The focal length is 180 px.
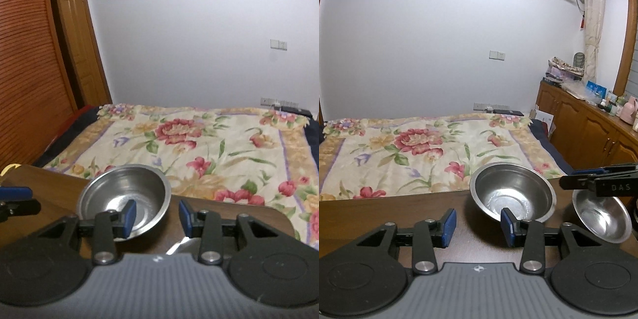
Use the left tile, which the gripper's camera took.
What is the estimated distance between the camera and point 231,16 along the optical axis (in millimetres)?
1170

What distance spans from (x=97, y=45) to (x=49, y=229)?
7.674 feet

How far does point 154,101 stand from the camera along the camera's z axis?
2.06 m

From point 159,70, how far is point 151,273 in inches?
78.89

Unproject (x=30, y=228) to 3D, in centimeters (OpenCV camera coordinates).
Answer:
(-23.6, 12.5, 25.2)

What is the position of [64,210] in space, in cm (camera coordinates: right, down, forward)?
(-16.7, 9.0, 28.0)

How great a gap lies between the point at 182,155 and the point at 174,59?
1.33 m

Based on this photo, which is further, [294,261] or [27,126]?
[27,126]

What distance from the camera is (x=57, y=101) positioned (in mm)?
1006

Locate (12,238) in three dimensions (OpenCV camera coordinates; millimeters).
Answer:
(-275, 148, 233)

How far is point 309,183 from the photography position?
0.52 meters

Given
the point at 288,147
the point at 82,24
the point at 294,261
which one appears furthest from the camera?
the point at 82,24

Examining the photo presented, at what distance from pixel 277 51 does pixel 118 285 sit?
190.4 centimetres

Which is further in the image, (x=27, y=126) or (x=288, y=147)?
(x=27, y=126)

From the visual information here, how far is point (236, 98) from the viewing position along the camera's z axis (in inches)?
65.88

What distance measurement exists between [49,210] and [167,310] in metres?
0.33

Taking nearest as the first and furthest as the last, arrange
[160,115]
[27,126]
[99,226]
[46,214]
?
1. [99,226]
2. [46,214]
3. [27,126]
4. [160,115]

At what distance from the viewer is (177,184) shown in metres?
0.66

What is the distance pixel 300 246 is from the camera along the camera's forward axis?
0.05 meters

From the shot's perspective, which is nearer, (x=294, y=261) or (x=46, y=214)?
(x=294, y=261)

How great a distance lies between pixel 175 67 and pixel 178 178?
1456 mm

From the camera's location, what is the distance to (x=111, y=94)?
220.7 cm

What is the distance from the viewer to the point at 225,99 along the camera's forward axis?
1.73m
